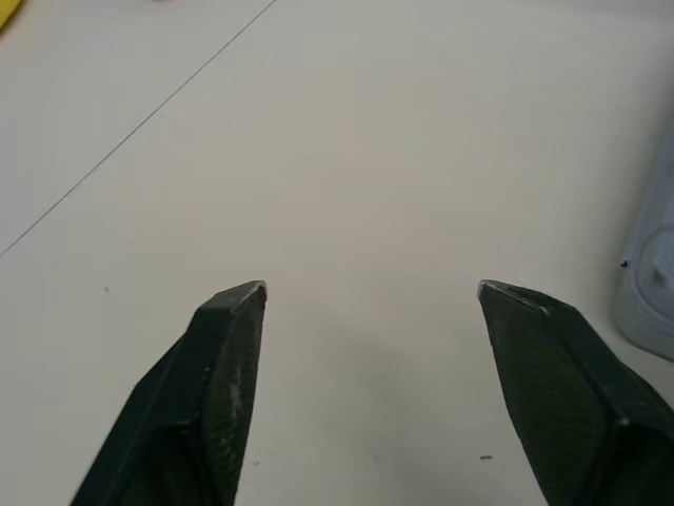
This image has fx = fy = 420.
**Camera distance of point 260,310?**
9.4 cm.

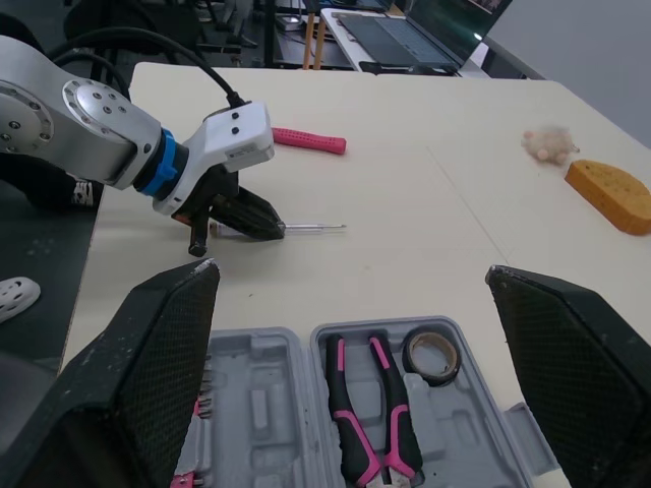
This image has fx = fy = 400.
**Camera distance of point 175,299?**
7.3 cm.

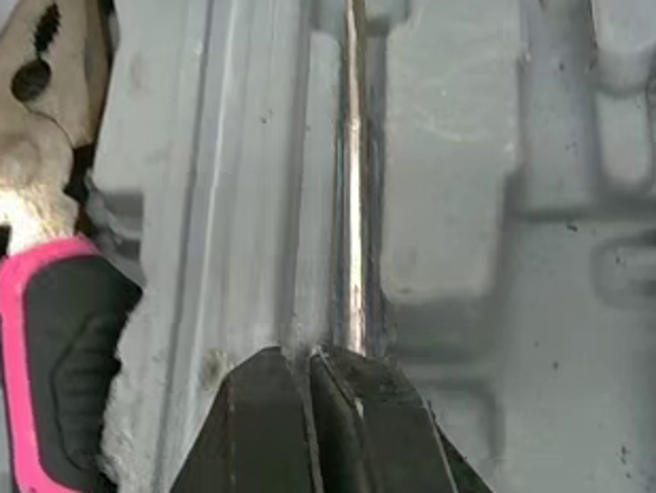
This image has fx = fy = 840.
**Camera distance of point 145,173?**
12.9 cm.

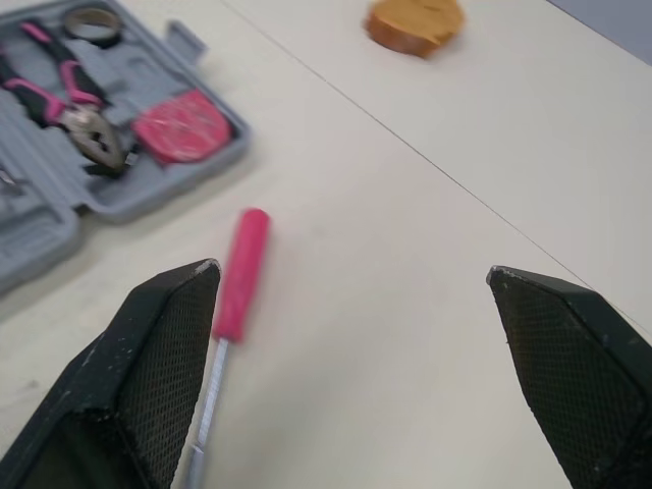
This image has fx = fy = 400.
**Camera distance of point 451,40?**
43.5 cm.

